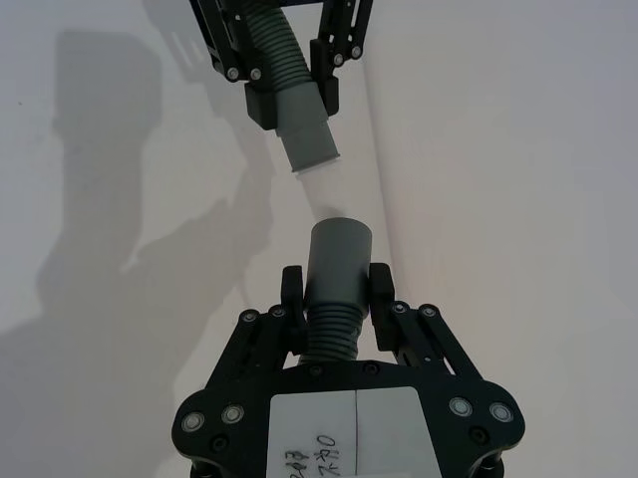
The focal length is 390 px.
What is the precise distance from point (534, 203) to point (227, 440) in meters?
0.362

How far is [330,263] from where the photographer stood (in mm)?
167

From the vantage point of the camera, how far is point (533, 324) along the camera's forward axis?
38.2 cm

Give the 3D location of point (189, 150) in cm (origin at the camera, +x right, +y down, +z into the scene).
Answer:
(-7.9, -5.3, 23.7)

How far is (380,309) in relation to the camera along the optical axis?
0.519 ft

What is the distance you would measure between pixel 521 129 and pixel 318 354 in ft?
1.064

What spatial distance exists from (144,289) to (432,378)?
0.533ft

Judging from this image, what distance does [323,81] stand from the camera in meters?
0.155

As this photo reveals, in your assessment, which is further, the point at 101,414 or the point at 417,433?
the point at 101,414

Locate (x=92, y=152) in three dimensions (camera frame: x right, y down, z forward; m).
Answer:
(-0.118, -0.045, 0.201)

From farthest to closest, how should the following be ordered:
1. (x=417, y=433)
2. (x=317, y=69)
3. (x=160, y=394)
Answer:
(x=160, y=394), (x=317, y=69), (x=417, y=433)

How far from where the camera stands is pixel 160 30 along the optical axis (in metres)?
0.226

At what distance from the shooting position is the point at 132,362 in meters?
0.204

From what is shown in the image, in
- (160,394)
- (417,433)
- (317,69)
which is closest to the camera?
(417,433)

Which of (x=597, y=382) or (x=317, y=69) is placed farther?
(x=597, y=382)

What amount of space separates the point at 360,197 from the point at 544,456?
0.326 meters

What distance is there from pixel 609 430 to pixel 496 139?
0.982 ft

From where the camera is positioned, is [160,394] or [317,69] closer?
[317,69]

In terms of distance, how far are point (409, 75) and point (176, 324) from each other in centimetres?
32.6

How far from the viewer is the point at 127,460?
0.660ft

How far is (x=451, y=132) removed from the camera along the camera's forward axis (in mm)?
395

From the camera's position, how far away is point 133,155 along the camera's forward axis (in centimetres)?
21.4

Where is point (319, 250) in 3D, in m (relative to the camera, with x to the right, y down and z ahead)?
(-0.001, 0.005, 0.172)
